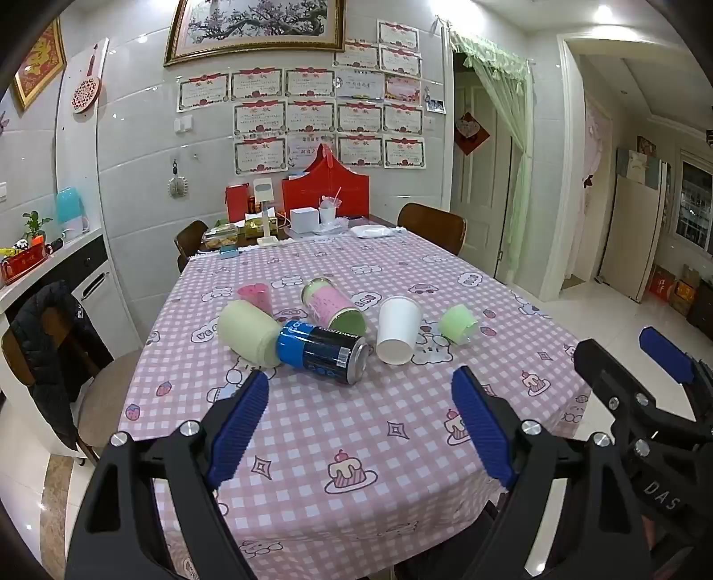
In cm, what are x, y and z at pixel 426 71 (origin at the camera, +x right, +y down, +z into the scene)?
(41.9, -141.9, 124.1)

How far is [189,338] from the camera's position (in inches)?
17.23

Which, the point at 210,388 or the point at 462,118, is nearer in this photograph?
the point at 210,388

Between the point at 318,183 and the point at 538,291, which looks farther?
the point at 538,291

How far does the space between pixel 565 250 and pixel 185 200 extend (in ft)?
9.160

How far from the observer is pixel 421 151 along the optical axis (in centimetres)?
149.6

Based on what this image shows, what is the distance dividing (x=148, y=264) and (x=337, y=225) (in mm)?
1115

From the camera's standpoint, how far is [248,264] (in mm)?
757

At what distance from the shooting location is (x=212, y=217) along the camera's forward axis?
1.250m

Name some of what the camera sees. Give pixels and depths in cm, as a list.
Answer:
- pink cup [255,296]: 45.0 cm
- blue can [322,352]: 34.0 cm
- white cup [398,330]: 38.4 cm
- pale green cup [249,333]: 35.9 cm
- small green cup [457,323]: 41.3 cm
- red box [325,188]: 121.0 cm

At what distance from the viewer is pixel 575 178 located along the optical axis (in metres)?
1.550

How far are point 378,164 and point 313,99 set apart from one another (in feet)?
1.747

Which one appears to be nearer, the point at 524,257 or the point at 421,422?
the point at 421,422

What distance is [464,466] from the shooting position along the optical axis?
0.792ft

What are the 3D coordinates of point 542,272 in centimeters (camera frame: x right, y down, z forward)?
(161.0, -23.0, 202.6)

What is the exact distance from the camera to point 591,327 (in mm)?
1669

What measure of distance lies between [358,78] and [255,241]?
3.590 feet

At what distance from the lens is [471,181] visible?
2.260 meters
